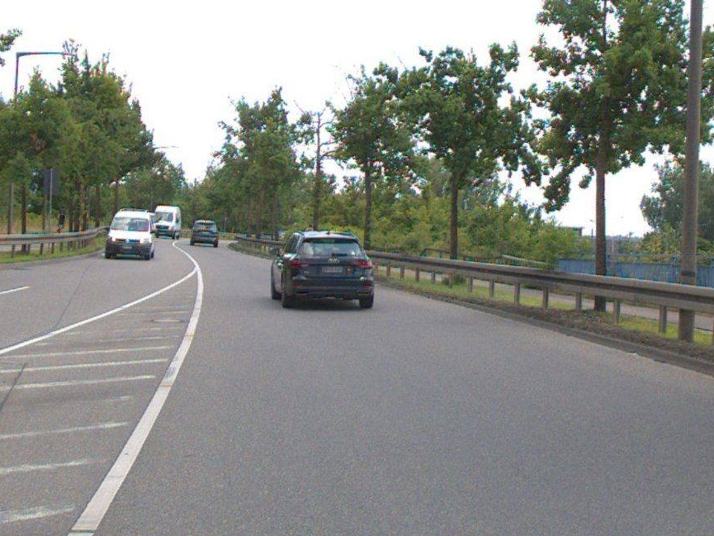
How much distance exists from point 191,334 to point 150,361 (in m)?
4.14

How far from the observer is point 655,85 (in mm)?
21868

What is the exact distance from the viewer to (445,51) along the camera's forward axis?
115 feet

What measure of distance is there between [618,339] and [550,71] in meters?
7.15

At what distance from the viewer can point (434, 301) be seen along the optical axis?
2910cm

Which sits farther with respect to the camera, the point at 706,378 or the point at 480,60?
the point at 480,60

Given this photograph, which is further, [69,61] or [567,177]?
[69,61]

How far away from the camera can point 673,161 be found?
865 inches

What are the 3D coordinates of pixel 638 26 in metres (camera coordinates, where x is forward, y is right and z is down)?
(21.94, 4.62, -3.80)

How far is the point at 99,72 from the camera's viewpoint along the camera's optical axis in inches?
2715

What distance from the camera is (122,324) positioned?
69.6 ft

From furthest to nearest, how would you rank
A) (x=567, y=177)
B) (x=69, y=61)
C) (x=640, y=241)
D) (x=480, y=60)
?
(x=69, y=61), (x=480, y=60), (x=640, y=241), (x=567, y=177)

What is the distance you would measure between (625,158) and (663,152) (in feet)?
11.5

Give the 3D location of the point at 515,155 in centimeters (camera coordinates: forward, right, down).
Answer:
(3690, 438, -296)

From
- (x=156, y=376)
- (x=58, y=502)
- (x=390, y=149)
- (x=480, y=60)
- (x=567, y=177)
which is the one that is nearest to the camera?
(x=58, y=502)

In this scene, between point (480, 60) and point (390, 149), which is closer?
point (480, 60)

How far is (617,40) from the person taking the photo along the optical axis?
75.1 ft

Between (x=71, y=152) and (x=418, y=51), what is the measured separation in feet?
56.0

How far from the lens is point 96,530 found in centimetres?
691

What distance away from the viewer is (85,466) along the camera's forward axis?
8792mm

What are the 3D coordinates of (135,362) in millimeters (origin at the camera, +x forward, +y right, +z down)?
(15427, -2567, 1035)

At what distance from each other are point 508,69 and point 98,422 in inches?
1022

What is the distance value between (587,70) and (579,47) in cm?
44
